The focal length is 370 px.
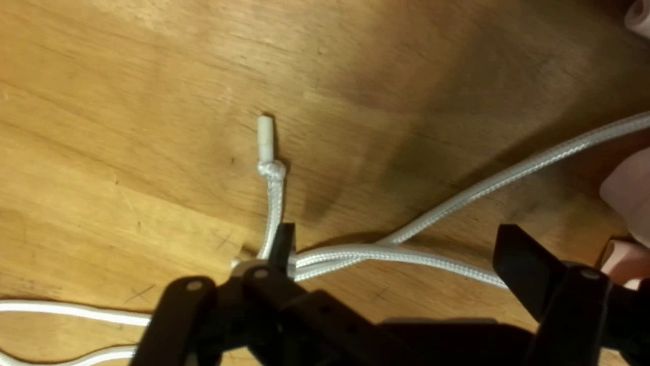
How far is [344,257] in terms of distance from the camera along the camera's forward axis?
189 millimetres

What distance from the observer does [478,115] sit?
160mm

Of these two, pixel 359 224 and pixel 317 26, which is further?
pixel 359 224

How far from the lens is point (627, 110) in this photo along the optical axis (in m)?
0.154

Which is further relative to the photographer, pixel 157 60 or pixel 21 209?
pixel 21 209

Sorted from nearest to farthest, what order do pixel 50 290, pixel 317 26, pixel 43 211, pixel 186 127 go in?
1. pixel 317 26
2. pixel 186 127
3. pixel 43 211
4. pixel 50 290

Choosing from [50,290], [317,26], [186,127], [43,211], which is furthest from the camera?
[50,290]

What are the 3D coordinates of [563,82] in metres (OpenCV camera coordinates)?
(0.097, -0.042, 0.152)

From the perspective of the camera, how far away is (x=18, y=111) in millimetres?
172

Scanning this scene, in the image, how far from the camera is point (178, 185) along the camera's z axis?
18.3 centimetres

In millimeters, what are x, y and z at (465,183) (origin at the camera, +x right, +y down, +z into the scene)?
(65, -1, 173)

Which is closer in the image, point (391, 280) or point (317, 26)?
point (317, 26)

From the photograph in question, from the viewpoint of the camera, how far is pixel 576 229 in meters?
0.178

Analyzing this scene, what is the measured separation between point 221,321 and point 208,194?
8.7 centimetres

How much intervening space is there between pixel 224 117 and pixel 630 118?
0.171 meters

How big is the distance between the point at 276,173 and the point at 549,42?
0.124 m

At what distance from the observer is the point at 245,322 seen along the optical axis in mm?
113

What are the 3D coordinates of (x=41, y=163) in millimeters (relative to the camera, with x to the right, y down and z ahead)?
(-140, -11, 183)

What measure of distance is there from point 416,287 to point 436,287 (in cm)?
1.0

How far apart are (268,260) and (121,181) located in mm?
102

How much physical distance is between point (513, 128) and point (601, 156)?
41mm

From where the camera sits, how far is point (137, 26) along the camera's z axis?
0.154 m

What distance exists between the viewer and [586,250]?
0.183 m
